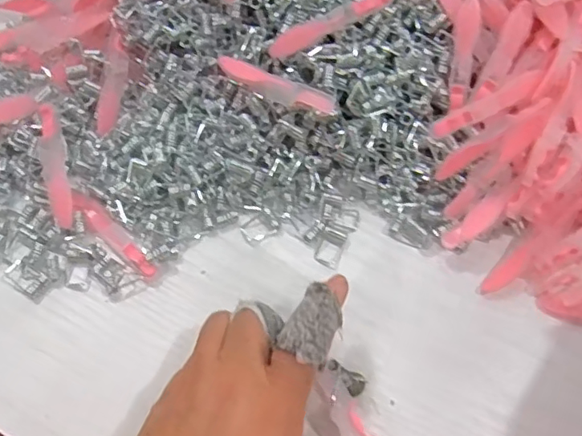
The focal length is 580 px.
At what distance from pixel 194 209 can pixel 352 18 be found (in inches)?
5.92

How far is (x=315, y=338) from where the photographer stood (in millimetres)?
260

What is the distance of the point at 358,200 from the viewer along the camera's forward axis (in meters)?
0.366

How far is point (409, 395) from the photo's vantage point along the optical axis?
314 millimetres

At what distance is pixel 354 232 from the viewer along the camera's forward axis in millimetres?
357

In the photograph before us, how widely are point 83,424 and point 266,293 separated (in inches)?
4.69

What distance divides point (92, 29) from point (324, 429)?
29.2cm

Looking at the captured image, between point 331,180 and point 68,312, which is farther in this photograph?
point 331,180

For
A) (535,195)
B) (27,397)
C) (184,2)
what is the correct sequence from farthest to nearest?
(184,2) > (535,195) > (27,397)

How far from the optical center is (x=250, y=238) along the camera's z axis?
0.355 meters

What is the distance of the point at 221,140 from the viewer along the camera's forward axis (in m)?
0.354

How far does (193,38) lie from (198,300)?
0.562 feet

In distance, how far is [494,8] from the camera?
0.366 m

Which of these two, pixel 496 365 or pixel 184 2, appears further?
pixel 184 2

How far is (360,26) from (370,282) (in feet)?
0.518

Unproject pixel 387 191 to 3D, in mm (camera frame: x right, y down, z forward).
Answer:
(60, -16, 361)

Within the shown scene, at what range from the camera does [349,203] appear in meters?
0.364

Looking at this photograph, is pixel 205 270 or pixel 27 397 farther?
pixel 205 270

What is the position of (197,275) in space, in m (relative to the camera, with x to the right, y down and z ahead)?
(-0.055, 0.034, 0.341)

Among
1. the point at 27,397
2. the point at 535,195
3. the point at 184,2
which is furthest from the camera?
the point at 184,2

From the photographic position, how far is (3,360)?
0.312m

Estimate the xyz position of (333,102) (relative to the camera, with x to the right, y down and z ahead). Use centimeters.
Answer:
(2.6, -7.0, 35.5)

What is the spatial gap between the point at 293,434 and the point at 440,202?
0.175 metres
